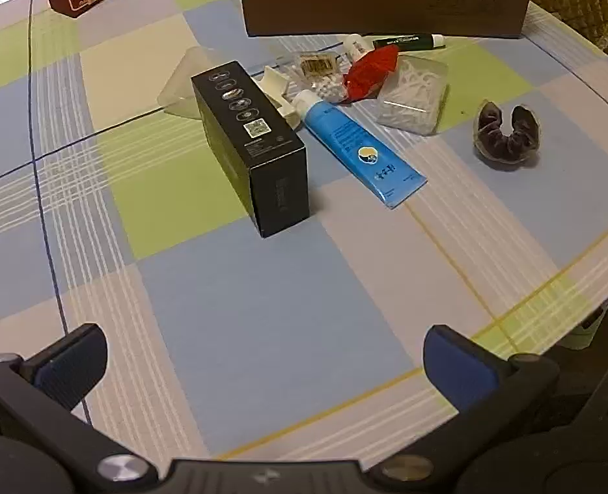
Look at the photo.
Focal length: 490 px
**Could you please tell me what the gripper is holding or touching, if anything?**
The gripper's jaws are open and do not appear to be holding anything.

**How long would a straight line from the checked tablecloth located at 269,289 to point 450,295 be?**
0.132 m

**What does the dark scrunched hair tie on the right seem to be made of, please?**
It seems to be made of soft, dark fabric, with a sheer edge.

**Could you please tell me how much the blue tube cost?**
I can't tell from the photo.

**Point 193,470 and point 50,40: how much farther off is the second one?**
0.488 m

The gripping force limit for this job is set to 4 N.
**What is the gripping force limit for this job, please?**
4 N.

